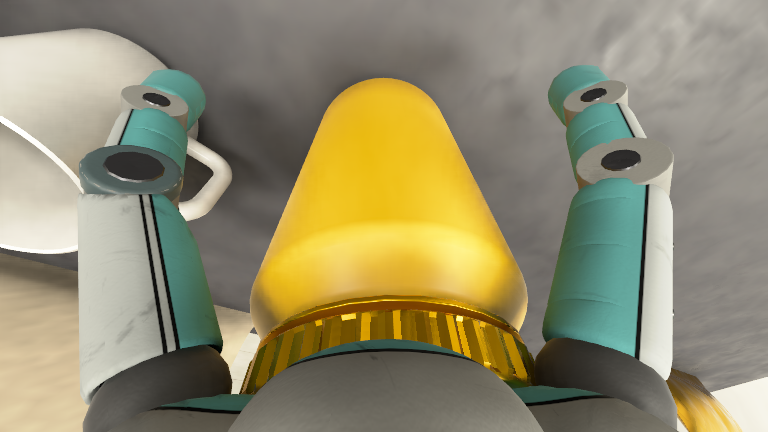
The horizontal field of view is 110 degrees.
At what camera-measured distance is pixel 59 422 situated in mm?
216

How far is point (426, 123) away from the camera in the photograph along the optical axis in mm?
129

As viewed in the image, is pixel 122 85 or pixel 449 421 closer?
pixel 449 421

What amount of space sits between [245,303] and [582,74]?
391mm

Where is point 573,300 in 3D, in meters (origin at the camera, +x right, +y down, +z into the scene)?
(0.043, 0.019, 0.062)

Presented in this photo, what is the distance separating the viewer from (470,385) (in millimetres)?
29

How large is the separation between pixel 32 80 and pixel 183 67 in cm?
7.9

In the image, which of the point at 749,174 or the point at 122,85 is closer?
the point at 122,85

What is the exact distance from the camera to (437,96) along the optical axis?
192 millimetres

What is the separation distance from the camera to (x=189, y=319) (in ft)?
0.20

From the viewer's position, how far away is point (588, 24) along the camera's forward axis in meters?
0.17

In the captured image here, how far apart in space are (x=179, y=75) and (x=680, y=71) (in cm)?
29.8

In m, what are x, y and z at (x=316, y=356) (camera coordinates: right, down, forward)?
(-0.009, 0.018, 0.035)

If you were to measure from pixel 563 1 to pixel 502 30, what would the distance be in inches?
1.37

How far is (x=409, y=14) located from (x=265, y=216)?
0.654 feet

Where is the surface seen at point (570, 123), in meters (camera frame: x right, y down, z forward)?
(0.072, -0.036, 0.106)

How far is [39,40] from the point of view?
0.421 ft

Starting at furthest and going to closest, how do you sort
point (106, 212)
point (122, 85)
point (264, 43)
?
point (264, 43)
point (122, 85)
point (106, 212)

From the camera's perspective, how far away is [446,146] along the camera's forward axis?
11.9 cm

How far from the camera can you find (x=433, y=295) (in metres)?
0.07

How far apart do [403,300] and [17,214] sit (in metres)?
0.22

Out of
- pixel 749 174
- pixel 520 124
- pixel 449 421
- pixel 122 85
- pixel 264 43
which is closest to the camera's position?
pixel 449 421
